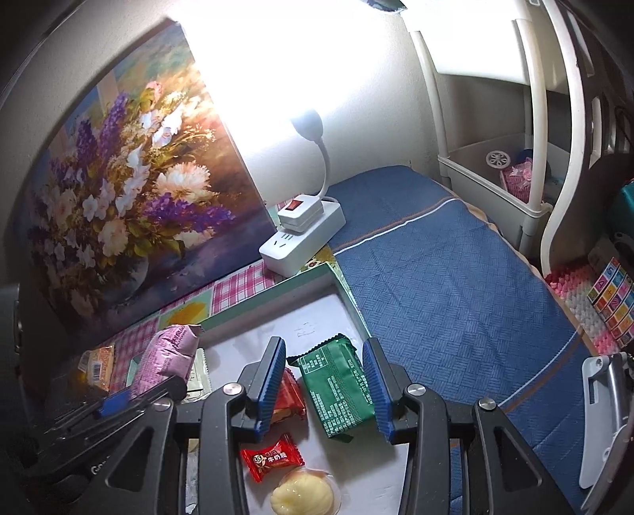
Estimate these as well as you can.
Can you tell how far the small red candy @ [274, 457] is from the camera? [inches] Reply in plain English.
The small red candy @ [274, 457] is at a depth of 5.5 in.
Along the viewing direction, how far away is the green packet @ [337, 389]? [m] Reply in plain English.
The distance from the camera to the green packet @ [337, 389] is 0.152 m.
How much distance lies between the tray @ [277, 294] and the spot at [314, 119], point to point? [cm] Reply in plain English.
Measured point to point, the tray @ [277, 294] and the spot at [314, 119] are 19.0 cm apart.
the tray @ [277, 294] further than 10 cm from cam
yes
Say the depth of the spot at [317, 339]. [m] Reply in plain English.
The spot at [317, 339] appears at a camera distance of 0.214 m.
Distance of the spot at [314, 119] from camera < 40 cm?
yes
